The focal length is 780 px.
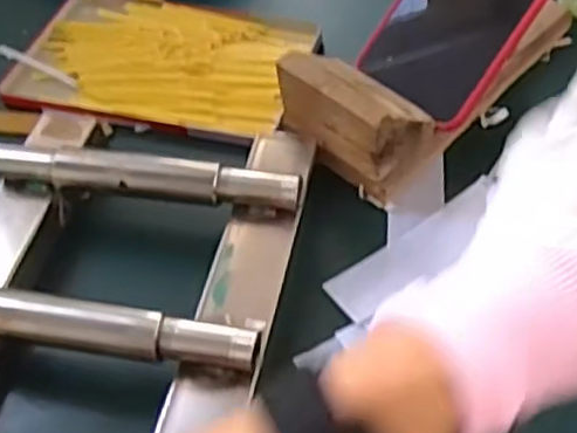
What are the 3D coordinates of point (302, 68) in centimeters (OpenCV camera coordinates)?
(0.8, -8.5, 43.8)

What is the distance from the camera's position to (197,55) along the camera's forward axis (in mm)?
537

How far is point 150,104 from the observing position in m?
0.513

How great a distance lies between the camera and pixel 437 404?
22.5 centimetres

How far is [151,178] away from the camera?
42.9 cm

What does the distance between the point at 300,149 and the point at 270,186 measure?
4.5cm

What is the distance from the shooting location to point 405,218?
17.70 inches

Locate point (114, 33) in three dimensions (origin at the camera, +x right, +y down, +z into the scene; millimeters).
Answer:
(-124, -132, 558)

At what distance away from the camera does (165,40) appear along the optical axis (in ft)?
1.795

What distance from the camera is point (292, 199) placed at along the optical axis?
1.352 feet

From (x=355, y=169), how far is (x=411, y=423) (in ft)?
0.769

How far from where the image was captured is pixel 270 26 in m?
0.555

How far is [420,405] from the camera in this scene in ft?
0.738

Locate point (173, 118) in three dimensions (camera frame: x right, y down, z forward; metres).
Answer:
(-0.073, -0.064, 0.504)
